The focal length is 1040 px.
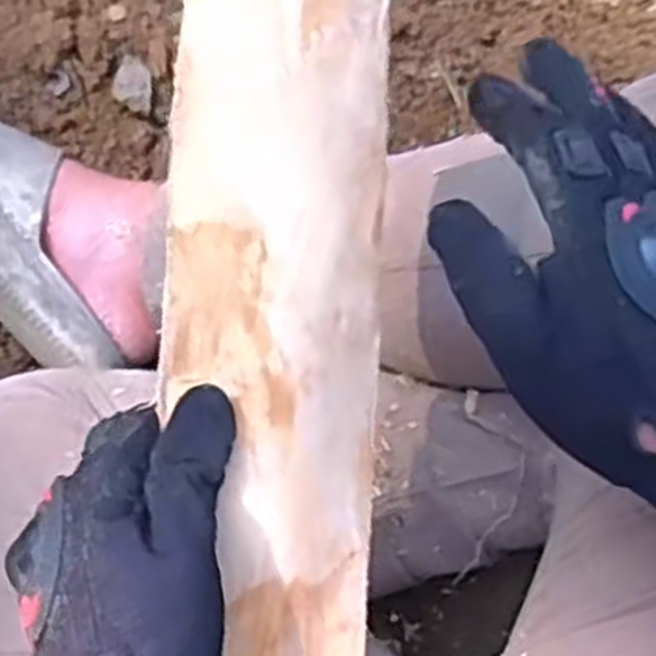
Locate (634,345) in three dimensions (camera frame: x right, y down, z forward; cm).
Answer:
(10.8, 0.7, 36.8)

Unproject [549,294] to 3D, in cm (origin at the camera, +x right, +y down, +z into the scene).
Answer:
(7.9, -1.2, 37.6)

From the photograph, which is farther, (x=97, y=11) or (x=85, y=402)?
(x=97, y=11)

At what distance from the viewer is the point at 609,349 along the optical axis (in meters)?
0.37

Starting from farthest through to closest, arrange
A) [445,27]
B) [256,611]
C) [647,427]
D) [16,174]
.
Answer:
[445,27], [16,174], [256,611], [647,427]

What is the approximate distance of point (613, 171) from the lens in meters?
0.39

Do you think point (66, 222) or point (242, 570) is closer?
point (242, 570)

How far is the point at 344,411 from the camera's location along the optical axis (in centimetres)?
42.2

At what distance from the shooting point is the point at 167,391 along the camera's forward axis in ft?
1.34

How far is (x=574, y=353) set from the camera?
14.70 inches

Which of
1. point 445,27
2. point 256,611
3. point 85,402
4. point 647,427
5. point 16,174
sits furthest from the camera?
point 445,27

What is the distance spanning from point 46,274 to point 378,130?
0.35 metres

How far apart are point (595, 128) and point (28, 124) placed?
0.50 m

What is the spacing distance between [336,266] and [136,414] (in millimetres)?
98

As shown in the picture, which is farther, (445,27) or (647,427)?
(445,27)

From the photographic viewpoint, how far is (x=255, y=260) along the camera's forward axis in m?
0.41

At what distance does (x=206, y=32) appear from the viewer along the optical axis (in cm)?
40.7

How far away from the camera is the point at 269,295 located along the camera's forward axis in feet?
1.34

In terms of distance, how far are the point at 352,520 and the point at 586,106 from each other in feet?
0.62

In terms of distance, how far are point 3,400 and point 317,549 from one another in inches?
10.96

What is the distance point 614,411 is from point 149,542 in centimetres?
17.2

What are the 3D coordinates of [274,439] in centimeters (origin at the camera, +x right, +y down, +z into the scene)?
(-2.1, 4.4, 40.9)

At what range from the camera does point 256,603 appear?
16.05 inches
